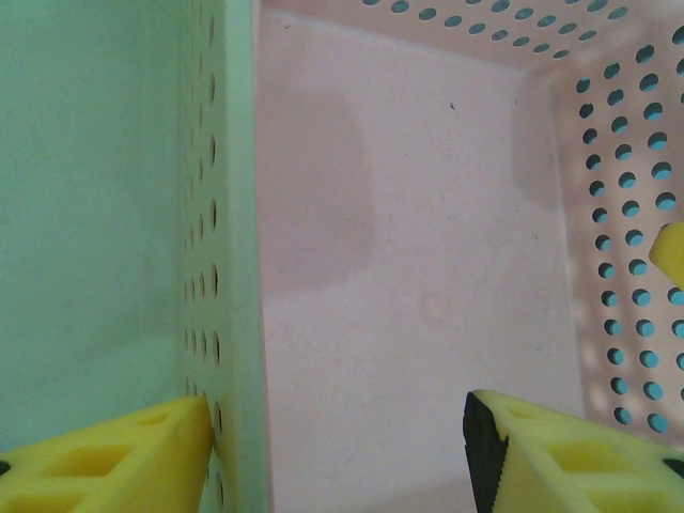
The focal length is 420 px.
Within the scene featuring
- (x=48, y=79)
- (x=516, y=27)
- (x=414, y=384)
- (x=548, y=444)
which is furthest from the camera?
(x=516, y=27)

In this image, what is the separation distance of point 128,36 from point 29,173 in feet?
0.209

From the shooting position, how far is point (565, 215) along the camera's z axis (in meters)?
0.235

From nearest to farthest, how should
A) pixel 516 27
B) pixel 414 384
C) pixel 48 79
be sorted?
pixel 48 79, pixel 414 384, pixel 516 27

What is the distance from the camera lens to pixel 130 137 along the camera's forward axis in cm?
15.1

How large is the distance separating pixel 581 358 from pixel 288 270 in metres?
0.169

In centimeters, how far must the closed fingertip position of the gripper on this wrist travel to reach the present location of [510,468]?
3.7

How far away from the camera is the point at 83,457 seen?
6.9cm

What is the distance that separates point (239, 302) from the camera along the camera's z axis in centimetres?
6.7

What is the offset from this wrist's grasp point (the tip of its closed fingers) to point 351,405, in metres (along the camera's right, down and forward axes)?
(0.005, 0.026, 0.079)

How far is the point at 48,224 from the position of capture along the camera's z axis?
140 mm

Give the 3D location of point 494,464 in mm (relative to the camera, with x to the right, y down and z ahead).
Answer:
(29, 38, 76)

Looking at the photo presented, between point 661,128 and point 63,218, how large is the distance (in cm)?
25.6

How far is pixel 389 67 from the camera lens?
0.672 feet

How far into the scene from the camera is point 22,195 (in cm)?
13.8

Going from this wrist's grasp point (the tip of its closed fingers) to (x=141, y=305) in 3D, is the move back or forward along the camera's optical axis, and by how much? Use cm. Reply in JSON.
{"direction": "forward", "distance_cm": 5.3}

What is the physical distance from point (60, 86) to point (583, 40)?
241 millimetres

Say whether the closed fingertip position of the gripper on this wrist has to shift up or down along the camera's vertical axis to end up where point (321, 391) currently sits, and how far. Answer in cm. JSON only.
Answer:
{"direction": "down", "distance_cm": 1.9}

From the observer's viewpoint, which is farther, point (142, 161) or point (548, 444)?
point (142, 161)

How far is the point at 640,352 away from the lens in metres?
0.203

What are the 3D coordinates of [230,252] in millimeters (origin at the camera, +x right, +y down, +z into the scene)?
(-17, -1, 69)

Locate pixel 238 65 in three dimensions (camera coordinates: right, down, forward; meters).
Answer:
(-0.017, -0.033, 0.073)

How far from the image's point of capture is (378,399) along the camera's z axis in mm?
178

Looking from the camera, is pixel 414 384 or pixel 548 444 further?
pixel 414 384

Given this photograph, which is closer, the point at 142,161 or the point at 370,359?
the point at 142,161

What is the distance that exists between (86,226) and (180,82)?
0.062 meters

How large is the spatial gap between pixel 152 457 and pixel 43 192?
0.116 meters
